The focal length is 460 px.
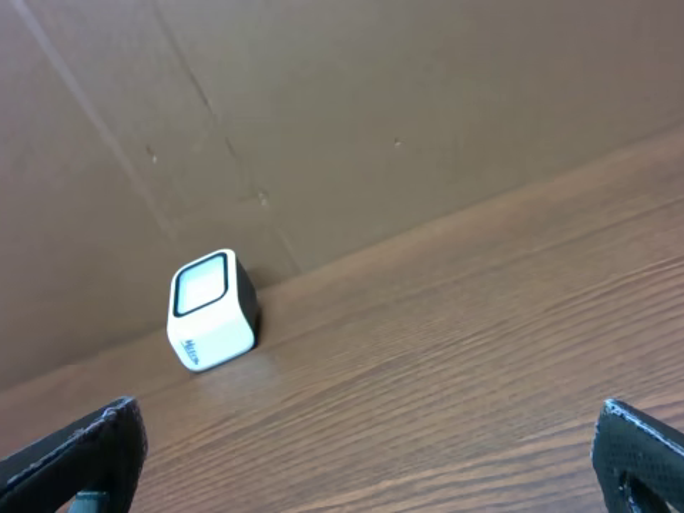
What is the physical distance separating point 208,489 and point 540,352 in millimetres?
282

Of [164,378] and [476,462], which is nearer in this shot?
[476,462]

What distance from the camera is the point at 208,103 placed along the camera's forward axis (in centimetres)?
57.8

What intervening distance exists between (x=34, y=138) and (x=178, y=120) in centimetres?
19.0

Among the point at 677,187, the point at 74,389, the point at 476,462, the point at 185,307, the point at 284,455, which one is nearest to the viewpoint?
the point at 476,462

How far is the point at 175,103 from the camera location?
0.580 m

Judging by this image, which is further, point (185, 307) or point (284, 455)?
point (185, 307)

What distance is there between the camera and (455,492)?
27.7 cm

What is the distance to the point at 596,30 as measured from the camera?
0.517m

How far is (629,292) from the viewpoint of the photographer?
353mm

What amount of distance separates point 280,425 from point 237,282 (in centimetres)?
19.9

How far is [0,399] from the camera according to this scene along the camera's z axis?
2.485ft

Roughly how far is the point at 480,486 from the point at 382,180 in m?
0.415

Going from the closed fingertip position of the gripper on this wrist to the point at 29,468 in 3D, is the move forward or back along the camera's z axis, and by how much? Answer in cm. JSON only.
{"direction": "back", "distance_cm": 2.7}

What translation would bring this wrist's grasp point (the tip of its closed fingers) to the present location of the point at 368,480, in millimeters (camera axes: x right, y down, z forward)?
(13, 118, 218)

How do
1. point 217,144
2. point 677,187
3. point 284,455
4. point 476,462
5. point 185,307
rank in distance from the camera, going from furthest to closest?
point 217,144
point 185,307
point 677,187
point 284,455
point 476,462

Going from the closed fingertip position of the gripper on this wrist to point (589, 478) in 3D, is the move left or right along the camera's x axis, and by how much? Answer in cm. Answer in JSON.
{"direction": "right", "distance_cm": 13.2}

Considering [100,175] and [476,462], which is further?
[100,175]

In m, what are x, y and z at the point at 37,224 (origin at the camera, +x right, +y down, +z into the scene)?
(-0.422, -0.045, 0.662)

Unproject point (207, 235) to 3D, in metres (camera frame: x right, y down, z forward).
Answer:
(-0.187, -0.029, 0.658)

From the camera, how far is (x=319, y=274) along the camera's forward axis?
0.640 metres

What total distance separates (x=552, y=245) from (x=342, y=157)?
28.2 cm

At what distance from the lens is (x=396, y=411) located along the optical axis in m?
0.357

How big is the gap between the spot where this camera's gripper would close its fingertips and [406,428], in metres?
0.263

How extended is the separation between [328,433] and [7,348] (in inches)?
25.71

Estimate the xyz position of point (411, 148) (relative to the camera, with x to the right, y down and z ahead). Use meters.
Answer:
(0.090, -0.138, 0.590)

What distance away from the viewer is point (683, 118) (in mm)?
555
